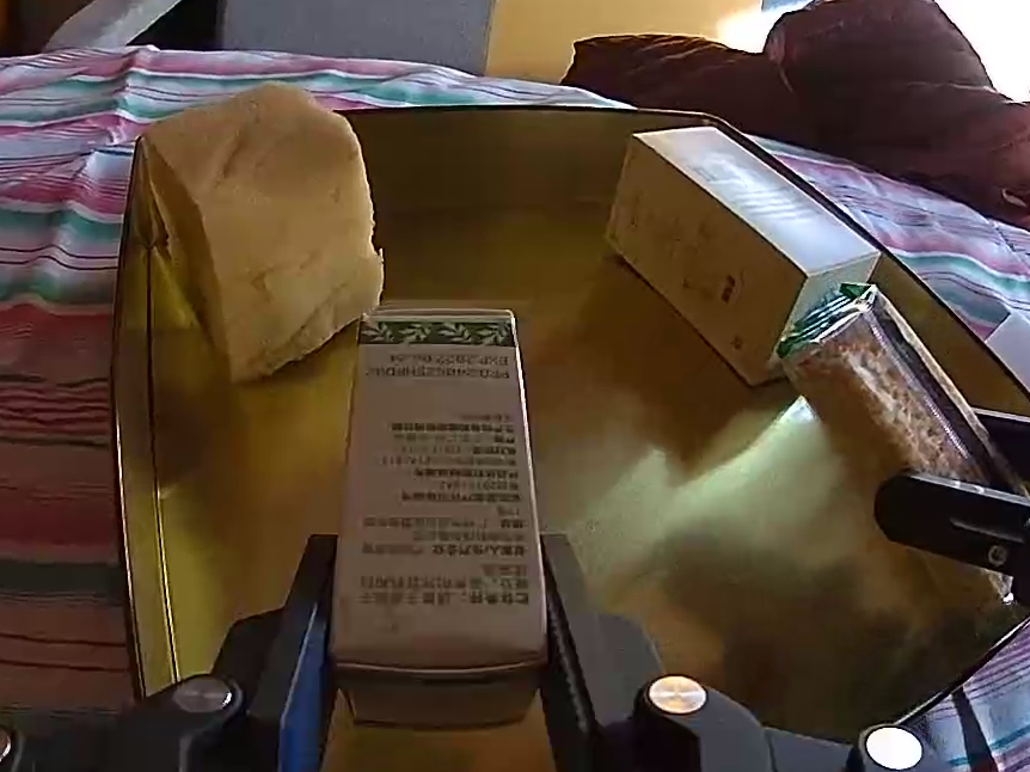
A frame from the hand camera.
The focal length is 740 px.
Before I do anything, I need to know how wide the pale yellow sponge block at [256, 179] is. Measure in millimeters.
~60 mm.

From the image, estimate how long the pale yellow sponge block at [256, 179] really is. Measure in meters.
~0.085 m.

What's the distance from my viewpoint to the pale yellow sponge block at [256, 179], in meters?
~0.196 m.

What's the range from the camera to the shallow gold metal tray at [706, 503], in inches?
~8.3 in.

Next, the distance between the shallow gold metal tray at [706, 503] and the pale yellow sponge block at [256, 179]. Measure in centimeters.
~16.3 cm.

